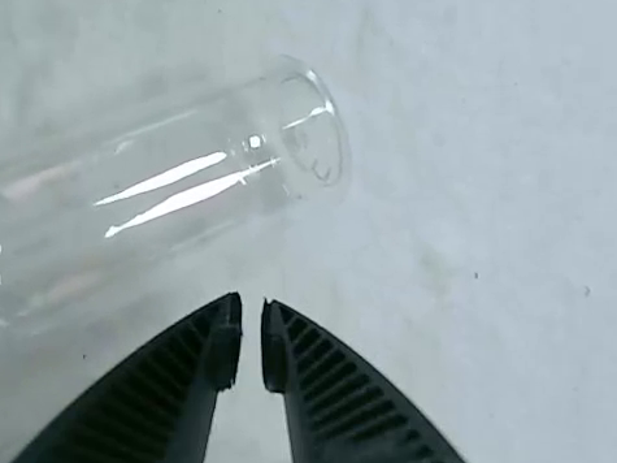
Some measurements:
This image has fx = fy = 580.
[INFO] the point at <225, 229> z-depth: 17.3 cm.
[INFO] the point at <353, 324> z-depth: 17.7 cm.
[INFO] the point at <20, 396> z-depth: 14.4 cm.
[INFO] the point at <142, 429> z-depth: 9.2 cm.
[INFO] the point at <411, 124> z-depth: 20.7 cm.
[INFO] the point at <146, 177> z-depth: 17.0 cm.
